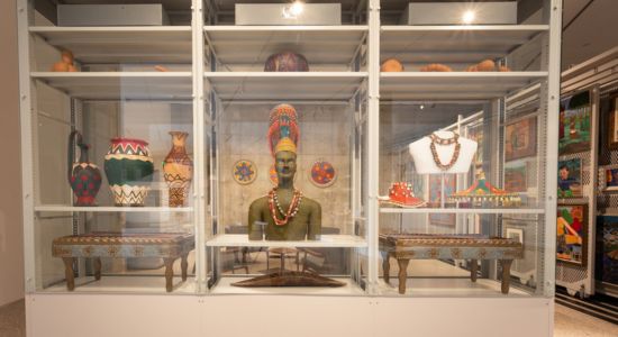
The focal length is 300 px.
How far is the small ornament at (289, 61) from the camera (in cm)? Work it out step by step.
Opposite edges: (264, 63), (308, 63)
Actual size ≈ 26.1 cm
Size in the image = 308 − 264 = 44 px
Depth = focal length × actual size ÷ size in the image = 300 × 26.1 ÷ 44 = 178.0 cm
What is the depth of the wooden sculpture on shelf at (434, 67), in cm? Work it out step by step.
Opposite edges: (421, 68), (452, 69)
Actual size ≈ 18.6 cm
Size in the image = √((452 − 421)² + (69 − 68)²) = 31 px
Depth = focal length × actual size ÷ size in the image = 300 × 18.6 ÷ 31 = 180.0 cm
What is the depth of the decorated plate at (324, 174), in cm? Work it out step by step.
Opposite edges: (309, 174), (336, 174)
Actual size ≈ 18.2 cm
Size in the image = 336 − 309 = 27 px
Depth = focal length × actual size ÷ size in the image = 300 × 18.2 ÷ 27 = 202.2 cm
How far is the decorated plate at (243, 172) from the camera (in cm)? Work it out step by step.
Opposite edges: (244, 159), (244, 185)
Actual size ≈ 17.5 cm
Size in the image = 185 − 159 = 26 px
Depth = focal length × actual size ÷ size in the image = 300 × 17.5 ÷ 26 = 201.9 cm
